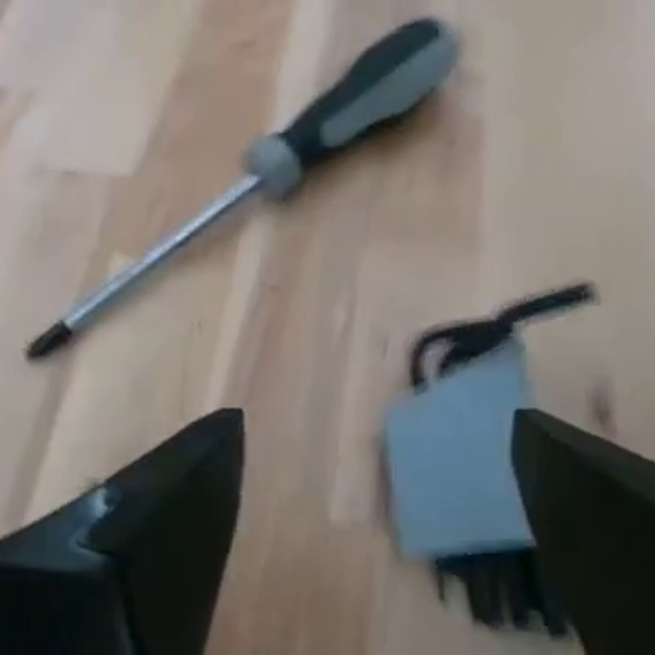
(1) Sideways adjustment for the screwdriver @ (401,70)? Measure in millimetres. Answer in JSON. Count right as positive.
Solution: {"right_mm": 18}
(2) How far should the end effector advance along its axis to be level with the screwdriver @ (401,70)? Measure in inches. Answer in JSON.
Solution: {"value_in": 5.8}
